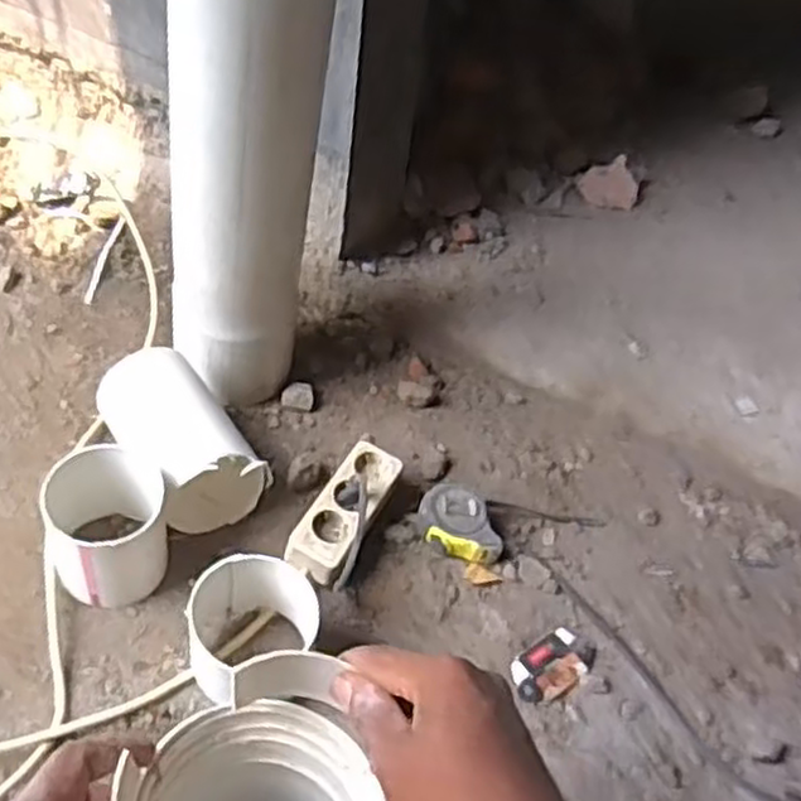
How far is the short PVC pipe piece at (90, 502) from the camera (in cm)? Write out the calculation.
Edges: (104, 443), (104, 609)
Real size ≈ 16.4 cm
Size in the image = 609 - 443 = 166 px
Focal length ≈ 920 px
Distance = focal length × real size / size in the image = 920 × 16.4 / 166 = 90.9 cm
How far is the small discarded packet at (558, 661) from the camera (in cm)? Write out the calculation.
Edges: (516, 695), (593, 644)
Real size ≈ 8.7 cm
Size in the image = √((593 - 516)² + (695 - 644)²) = 92 px
Distance = focal length × real size / size in the image = 920 × 8.7 / 92 = 87.0 cm
